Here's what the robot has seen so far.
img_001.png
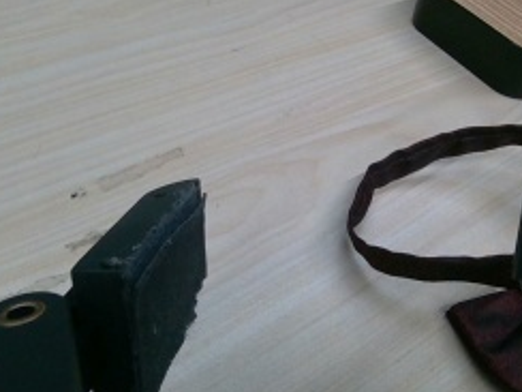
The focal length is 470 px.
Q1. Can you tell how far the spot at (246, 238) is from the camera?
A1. Depth: 19.0cm.

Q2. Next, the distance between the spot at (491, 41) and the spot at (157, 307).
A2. They're about 22.8cm apart.

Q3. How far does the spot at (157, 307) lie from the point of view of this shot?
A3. 7.9cm, roughly.

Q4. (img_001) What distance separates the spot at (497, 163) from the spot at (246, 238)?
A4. Around 12.5cm, point to point.

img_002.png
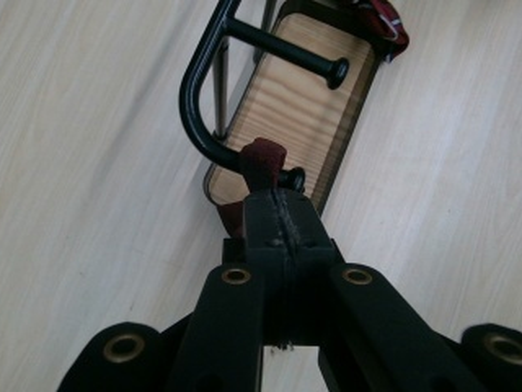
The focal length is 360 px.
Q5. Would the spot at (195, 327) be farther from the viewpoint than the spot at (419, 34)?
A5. no

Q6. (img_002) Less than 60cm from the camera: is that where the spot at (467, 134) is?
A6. yes

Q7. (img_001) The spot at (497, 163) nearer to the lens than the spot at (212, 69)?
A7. yes

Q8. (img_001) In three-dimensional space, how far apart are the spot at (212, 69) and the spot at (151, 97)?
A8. Estimated: 3.7cm.

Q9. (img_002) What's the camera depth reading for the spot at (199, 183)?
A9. Close to 31.3cm.

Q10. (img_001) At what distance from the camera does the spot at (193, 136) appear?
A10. Roughly 22.4cm.

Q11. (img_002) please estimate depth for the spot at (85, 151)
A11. The spot at (85, 151) sits about 31.0cm away.

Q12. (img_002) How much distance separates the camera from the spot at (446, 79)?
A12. Its depth is about 34.0cm.

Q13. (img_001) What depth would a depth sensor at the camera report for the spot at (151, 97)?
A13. Looks like 24.0cm.

